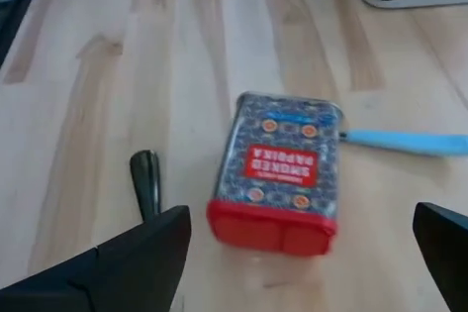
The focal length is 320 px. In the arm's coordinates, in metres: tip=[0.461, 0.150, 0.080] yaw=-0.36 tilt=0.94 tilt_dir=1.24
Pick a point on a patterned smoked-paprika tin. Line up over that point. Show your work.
Patterned smoked-paprika tin: at (271, 210)
Spot straight below the gripper: (304, 284)
Error right in the picture ≈ -0.016 m
Error up in the picture ≈ 0.023 m
Picture right, in the arm's axes = (cos(yaw), sin(yaw)) = (cos(-0.36), sin(-0.36)) = (0.936, -0.352)
Picture up, in the arm's axes = (-sin(yaw), cos(yaw)) = (0.352, 0.936)
Move = error right × picture right + error up × picture up = -0.016 × (0.936, -0.352) + 0.023 × (0.352, 0.936) = (-0.007, 0.027) m
Goal = tip + move = (0.461, 0.150) + (-0.007, 0.027) = (0.454, 0.177) m
Length of the move = √((-0.007)² + 0.027²) = 0.028 m
Already lined up (within 0.02 m)? 0.028 ≥ 0.02, so no
